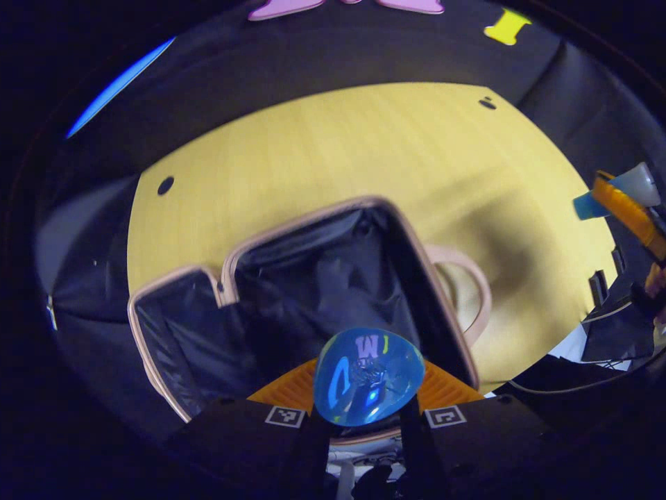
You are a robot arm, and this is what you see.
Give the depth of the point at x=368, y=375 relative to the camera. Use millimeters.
Approximately 78mm
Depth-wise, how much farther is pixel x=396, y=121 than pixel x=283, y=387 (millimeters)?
Approximately 279mm
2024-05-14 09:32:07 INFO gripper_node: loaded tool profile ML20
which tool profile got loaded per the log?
The log shows tool profile ML20 was loaded.
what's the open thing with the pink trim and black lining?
It's an open soft-lined case or bag.
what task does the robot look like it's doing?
Probably packing or unpacking a case
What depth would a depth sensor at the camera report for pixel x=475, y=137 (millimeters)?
Approximately 342mm
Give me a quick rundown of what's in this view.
A fisheye view looks down on a light wood table with an open, dark-lined case with pink trim on it. A gripper with orange fingers holds a shiny blue object near the bottom of the view. Another orange gripper is at the right edge with a light blue and whitish item, and the surroundings are dark.
